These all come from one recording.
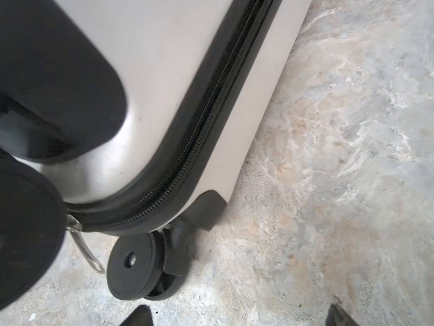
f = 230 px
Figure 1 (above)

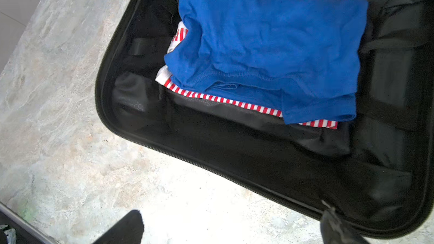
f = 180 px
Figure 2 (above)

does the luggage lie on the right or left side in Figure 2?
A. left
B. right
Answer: B.
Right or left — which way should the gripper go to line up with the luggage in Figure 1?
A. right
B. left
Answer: B.
